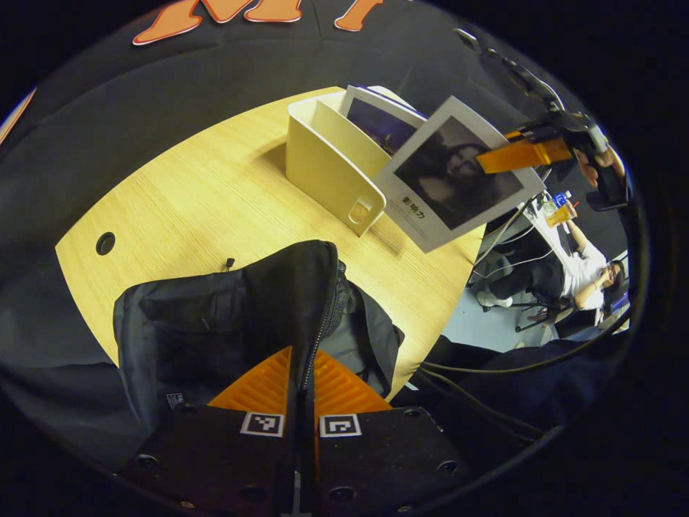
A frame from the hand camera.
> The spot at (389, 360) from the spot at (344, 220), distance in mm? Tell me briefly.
Roughly 293 millimetres in a straight line.
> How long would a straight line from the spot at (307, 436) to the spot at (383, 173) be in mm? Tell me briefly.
Looks like 348 millimetres.
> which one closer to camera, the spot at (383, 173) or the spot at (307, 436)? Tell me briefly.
It's the spot at (307, 436).
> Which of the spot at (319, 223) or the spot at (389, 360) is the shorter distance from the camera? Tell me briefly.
The closer one is the spot at (389, 360).
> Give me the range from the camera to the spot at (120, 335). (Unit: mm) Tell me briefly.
Looks like 193 millimetres.
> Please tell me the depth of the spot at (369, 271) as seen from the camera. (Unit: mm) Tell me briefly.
428 millimetres or so.
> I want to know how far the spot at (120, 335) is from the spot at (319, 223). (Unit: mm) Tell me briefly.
The distance is about 414 millimetres.
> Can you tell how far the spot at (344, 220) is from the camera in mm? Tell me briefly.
435 millimetres or so.
